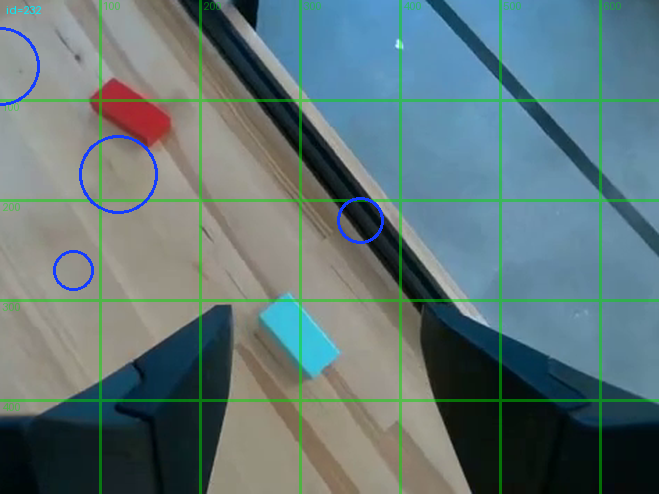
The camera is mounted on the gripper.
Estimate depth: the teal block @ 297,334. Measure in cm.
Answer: The camera sees the teal block @ 297,334 at a depth of 33.5 cm.
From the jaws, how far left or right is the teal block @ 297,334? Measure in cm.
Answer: The lateral shift required before the jaws line up with the teal block @ 297,334 is 0.5 cm left.
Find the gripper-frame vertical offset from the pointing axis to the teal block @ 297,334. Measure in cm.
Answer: The up/down offset of the teal block @ 297,334 from the tool axis, in the gripper frame, is 12.5 cm down.
